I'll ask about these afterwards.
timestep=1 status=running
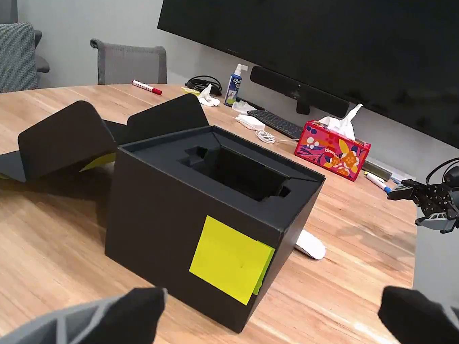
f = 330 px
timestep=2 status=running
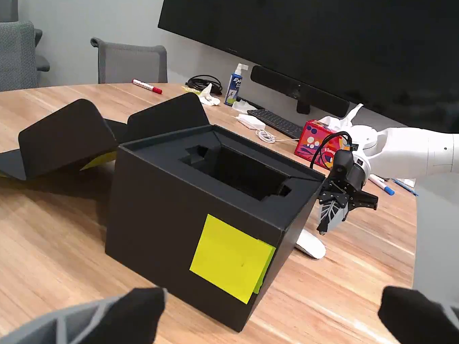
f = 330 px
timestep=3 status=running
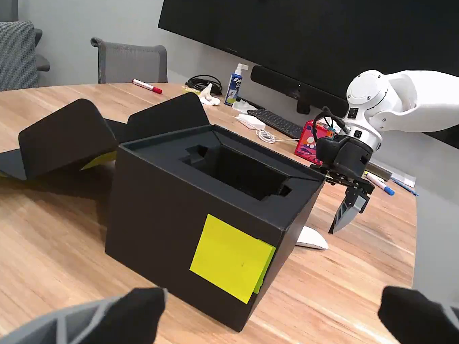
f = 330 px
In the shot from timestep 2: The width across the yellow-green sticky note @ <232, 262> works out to 8 cm.
